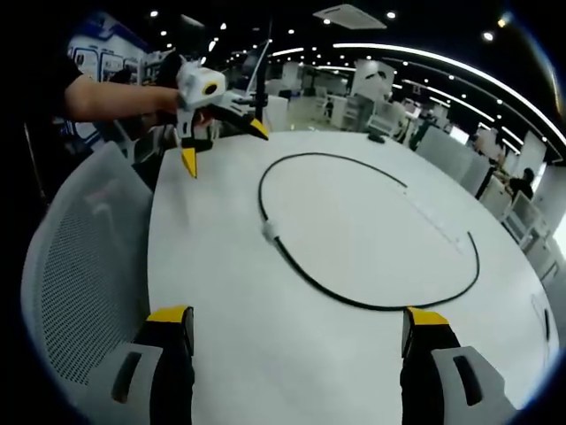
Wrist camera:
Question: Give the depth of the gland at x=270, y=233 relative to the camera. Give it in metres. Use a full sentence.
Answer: The gland at x=270, y=233 appears at a camera distance of 0.290 metres.

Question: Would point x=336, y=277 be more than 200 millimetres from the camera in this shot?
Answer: Yes.

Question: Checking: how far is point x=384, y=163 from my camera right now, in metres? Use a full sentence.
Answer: The estimated depth of point x=384, y=163 from the camera is 0.599 metres.

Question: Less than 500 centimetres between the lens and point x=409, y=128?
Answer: Yes.

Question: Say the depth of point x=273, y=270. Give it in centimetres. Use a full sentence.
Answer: Seen from the camera, point x=273, y=270 lies at a depth of 24.4 centimetres.

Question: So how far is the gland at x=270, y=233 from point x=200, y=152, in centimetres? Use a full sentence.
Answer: The Euclidean distance from the gland at x=270, y=233 to point x=200, y=152 measures 40.6 centimetres.

